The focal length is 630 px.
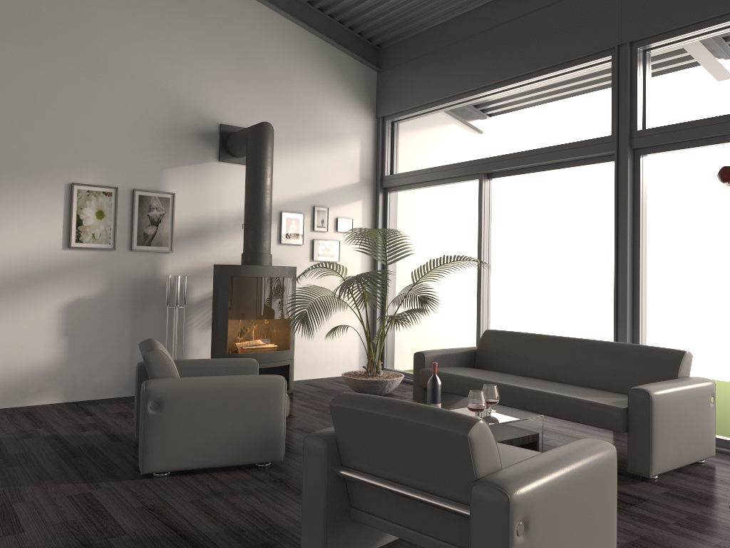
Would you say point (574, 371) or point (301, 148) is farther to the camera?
point (301, 148)

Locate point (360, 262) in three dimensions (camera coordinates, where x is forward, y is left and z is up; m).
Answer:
(7.48, 0.05, -0.16)

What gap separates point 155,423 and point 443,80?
4676 mm

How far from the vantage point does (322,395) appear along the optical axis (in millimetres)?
6092

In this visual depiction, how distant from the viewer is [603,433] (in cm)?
483

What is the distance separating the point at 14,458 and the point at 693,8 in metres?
5.53

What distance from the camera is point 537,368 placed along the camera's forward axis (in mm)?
5032

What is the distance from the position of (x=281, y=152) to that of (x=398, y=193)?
169 cm

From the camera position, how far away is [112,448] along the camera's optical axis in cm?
413

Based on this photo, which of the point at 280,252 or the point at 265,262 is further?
the point at 280,252

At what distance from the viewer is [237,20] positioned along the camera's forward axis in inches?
259

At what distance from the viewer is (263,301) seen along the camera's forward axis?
232 inches

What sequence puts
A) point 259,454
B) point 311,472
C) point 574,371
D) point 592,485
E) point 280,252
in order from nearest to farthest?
point 592,485, point 311,472, point 259,454, point 574,371, point 280,252

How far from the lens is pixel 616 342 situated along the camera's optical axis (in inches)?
183

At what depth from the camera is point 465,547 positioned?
2.13 metres

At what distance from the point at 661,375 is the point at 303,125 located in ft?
14.6

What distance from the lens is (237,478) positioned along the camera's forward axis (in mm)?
3585

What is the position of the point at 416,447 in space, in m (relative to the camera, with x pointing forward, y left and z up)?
(2.17, -0.18, -0.68)

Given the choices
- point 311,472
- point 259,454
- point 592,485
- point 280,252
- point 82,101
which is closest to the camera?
point 592,485

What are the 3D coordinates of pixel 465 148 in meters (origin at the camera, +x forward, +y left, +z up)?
(8.59, -1.37, 1.37)

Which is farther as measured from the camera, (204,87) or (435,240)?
(435,240)

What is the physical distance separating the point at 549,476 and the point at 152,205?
15.9 feet

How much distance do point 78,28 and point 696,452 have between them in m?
5.91
